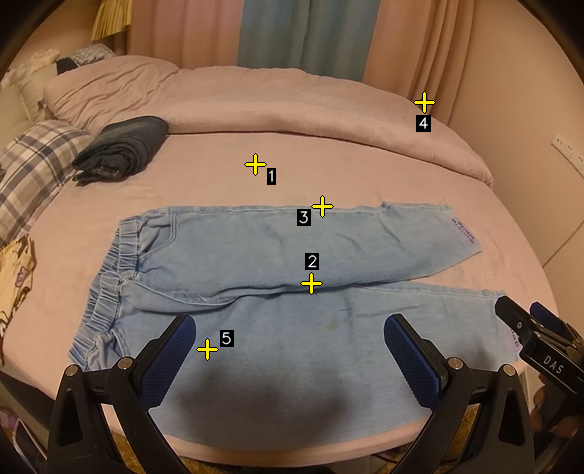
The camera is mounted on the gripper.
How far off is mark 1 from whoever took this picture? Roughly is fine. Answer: ~17 in.
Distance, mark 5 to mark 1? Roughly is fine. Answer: ~14 in.
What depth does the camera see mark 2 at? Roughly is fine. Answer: ~10 in.
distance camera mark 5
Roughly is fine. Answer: ~8 in.
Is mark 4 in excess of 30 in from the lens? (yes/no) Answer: Yes.
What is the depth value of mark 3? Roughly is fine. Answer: ~15 in.
